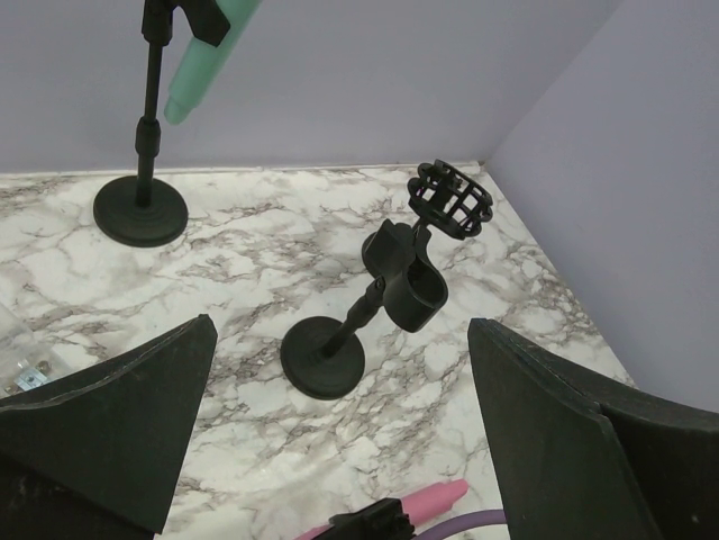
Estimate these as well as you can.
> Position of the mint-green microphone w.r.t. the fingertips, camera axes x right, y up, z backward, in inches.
-5.3, 8.2, -9.3
